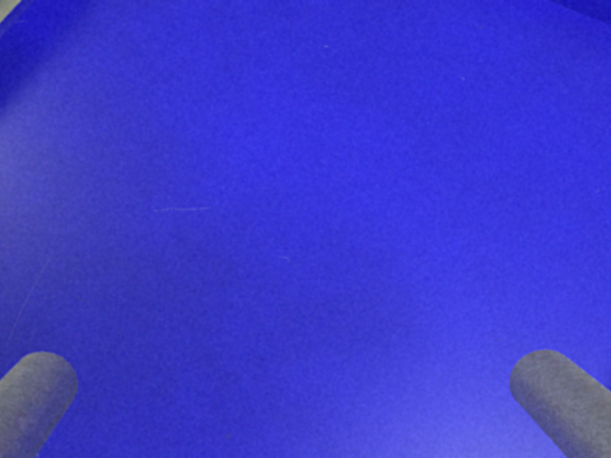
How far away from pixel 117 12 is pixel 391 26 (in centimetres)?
11.6

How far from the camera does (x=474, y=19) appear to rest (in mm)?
211

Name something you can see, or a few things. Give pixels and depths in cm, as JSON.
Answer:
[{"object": "tray", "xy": [278, 225], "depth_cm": 18.2}]

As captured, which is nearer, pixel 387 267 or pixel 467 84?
pixel 387 267

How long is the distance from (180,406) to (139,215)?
0.227 feet

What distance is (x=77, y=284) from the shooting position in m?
0.175

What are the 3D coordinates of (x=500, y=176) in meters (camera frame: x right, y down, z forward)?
(0.070, -0.019, 0.189)

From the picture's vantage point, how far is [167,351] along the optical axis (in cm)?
16.7

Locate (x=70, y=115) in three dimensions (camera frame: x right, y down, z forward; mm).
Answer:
(-94, -46, 197)

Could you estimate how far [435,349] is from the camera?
168 mm

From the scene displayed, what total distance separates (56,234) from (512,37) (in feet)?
0.630

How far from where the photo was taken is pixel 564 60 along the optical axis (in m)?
0.205

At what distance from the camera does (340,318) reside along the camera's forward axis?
0.171 m

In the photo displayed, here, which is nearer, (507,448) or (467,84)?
(507,448)

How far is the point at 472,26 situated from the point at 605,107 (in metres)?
0.058

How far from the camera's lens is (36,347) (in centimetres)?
16.7

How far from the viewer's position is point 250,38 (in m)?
0.209
